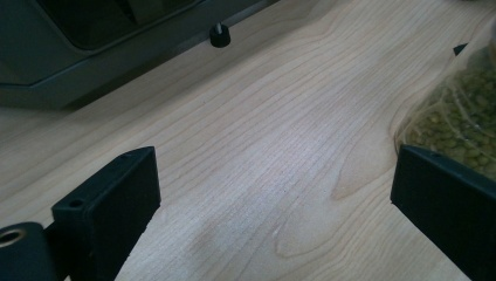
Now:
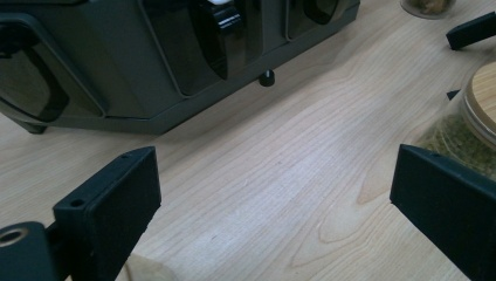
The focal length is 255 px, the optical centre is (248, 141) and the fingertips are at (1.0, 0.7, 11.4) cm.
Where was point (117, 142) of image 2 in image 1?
[9, 122]
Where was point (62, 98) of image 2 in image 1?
out of view
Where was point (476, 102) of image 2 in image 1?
out of view
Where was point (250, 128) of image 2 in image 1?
[193, 100]
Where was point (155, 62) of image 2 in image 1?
out of view
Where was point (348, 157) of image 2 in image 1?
[321, 136]
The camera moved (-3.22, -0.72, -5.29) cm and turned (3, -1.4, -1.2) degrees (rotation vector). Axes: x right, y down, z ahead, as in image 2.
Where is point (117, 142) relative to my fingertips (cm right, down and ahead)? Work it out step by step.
In image 1: (9, 122)
Lens distortion: small
Without the rotation = (9, 122) rotated by (-3, 1.4, 1.2) degrees = (21, 131)
Disparity in x = 21 - 117 = -96 px
Pixels from centre = 21 - 248 = -227 px
Depth = (focal length * move right - pixels from centre * move ahead) / disparity = (255 * (-3.22) - (-227) * (-5.29)) / (-96) = (-821.1 - 1200.83) / (-96) = -2021.93 / (-96) = 21.1 cm
Right of the camera = (x - centre x) * depth / focal length = (117 - 248) * 21.1 / 255 = -10.8 cm
Down from the camera = (y - centre y) * depth / focal length = (142 - 141) * 21.1 / 255 = 0.1 cm
Offset = (right, down, depth) - fingertips = (-10.8, 0.1, 21.1) - (1.0, 0.7, 11.4) = (-11.8, -0.6, 9.7) cm
Would the fingertips close on that exact spot? no
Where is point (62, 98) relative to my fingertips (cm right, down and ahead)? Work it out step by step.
In image 1: out of view, so can't triangulate
Estimated depth ≈ 16.8 cm
Right of the camera = (x - centre x) * depth / focal length = (62 - 248) * 16.8 / 255 = -12.3 cm
Down from the camera = (y - centre y) * depth / focal length = (98 - 141) * 16.8 / 255 = -2.8 cm
Offset = (right, down, depth) - fingertips = (-12.3, -2.8, 16.8) - (1.0, 0.7, 11.4) = (-13.3, -3.5, 5.4) cm
Would the fingertips close on that exact spot? no
